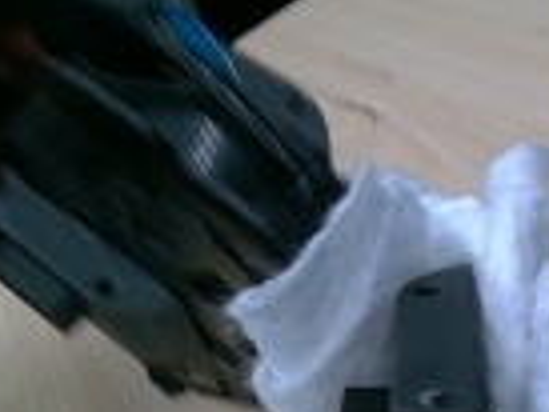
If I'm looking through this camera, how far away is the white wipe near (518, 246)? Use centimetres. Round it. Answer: The depth is 10 cm.
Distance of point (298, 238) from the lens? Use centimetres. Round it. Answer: Roughly 15 cm.
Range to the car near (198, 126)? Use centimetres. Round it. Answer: It's 16 cm away.
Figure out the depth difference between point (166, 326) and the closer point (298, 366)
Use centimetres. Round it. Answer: Point (166, 326) is 5 cm farther back.
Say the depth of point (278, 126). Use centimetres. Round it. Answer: 15 cm, roughly.
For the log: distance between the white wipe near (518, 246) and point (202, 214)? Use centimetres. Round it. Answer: Looks like 7 cm.
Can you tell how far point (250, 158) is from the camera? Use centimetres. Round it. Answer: The camera is 15 cm from point (250, 158).
